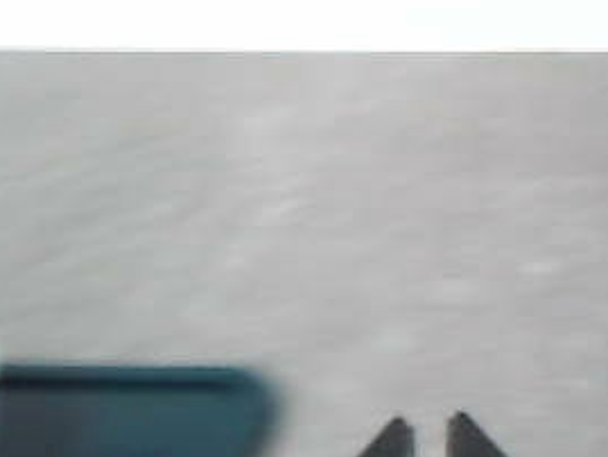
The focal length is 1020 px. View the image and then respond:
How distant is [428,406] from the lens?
42.8cm

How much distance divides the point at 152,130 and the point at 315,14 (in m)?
0.165

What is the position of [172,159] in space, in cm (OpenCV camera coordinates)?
(-8.1, -4.3, 65.0)

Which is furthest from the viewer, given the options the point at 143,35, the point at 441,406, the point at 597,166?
the point at 143,35

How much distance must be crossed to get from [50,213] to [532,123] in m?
0.298

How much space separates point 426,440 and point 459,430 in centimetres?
30.4

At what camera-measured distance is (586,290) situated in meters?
0.483

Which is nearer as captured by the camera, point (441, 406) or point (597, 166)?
point (441, 406)

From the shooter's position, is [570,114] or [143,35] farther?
[143,35]

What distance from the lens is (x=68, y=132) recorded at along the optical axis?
2.290 ft

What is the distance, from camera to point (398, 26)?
2.481 feet

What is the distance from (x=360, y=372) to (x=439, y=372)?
0.115ft

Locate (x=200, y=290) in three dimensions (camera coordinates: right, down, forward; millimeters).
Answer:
(-52, 31, 522)

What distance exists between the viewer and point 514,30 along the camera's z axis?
2.412ft

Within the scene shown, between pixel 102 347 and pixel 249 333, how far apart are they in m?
0.068

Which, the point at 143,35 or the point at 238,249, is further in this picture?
the point at 143,35

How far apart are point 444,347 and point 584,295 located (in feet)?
0.252

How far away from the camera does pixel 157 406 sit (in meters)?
0.444

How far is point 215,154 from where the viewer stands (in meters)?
0.650

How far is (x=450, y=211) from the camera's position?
0.560m

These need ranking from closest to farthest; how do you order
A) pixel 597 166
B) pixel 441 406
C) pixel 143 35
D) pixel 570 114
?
pixel 441 406 → pixel 597 166 → pixel 570 114 → pixel 143 35

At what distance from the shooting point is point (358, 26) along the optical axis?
2.510 ft

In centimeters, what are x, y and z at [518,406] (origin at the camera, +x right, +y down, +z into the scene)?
(9.0, 7.5, 42.1)
